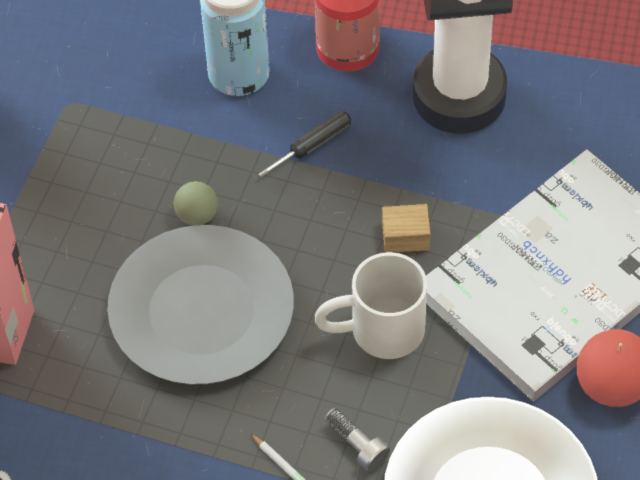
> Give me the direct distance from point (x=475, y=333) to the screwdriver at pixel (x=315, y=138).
roughly 27 centimeters
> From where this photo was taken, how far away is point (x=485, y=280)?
roughly 193 centimeters
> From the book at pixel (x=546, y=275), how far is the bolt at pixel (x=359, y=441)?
roughly 25 centimeters
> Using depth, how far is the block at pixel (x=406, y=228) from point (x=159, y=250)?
roughly 24 centimeters
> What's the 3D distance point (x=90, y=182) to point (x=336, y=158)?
roughly 25 centimeters
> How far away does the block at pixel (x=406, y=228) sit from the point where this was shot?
roughly 195 centimeters
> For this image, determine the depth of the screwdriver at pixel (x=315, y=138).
roughly 202 centimeters
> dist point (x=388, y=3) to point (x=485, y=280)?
roughly 135 centimeters
